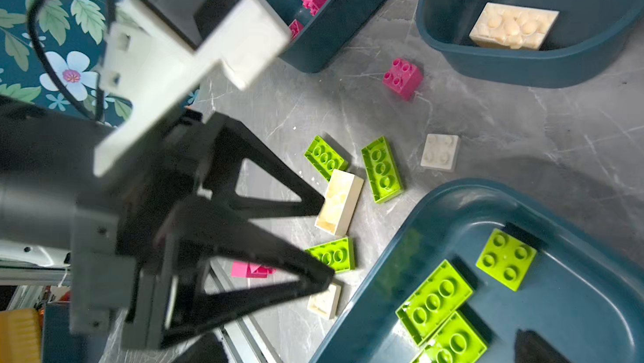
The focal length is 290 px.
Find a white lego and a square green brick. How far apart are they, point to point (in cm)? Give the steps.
White lego: at (508, 26), depth ≈ 25.7 cm
Square green brick: at (505, 259), depth ≈ 21.3 cm
Offset across the image ≈ 18.1 cm
Depth offset = 25.7 - 21.3 = 4.4 cm
Total distance = √(offset across the image² + depth offset²) = √(18.1² + 4.4²) = 18.6 cm
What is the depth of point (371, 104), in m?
0.357
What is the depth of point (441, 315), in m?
0.233
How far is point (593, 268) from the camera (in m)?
0.191
